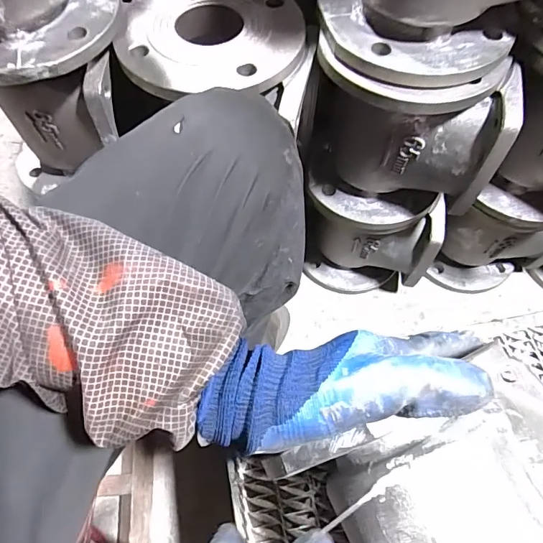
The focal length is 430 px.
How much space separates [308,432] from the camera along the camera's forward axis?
22.0 centimetres

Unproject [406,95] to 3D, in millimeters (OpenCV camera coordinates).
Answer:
(114, -149, 367)

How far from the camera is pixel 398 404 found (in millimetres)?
209

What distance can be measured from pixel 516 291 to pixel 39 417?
684mm

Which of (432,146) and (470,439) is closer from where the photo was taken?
(470,439)

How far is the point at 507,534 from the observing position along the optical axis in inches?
9.28

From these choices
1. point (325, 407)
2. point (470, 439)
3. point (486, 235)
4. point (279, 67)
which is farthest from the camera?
point (486, 235)

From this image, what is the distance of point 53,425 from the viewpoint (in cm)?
27.3

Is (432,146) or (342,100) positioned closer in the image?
(432,146)

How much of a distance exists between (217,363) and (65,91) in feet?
1.185

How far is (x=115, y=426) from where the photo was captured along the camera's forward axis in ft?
0.740

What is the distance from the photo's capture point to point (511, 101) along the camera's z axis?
384 mm

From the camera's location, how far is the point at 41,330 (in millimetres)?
220

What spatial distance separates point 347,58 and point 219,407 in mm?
306

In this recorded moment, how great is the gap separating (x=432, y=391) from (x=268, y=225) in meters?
0.152

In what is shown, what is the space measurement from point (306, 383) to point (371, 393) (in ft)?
0.107

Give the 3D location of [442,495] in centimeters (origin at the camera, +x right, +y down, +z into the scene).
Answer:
(9.5, 12.4, 24.0)

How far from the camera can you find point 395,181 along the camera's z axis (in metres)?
0.494

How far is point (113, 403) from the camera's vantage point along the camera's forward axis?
22.4cm

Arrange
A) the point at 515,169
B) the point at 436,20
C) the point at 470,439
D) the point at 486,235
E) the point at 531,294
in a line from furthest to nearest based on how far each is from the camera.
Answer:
the point at 531,294 → the point at 486,235 → the point at 515,169 → the point at 436,20 → the point at 470,439

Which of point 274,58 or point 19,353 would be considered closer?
point 19,353

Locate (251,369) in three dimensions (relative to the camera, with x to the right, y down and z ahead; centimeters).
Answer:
(-1.1, 5.2, 22.8)

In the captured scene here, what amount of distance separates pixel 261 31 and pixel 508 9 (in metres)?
0.216
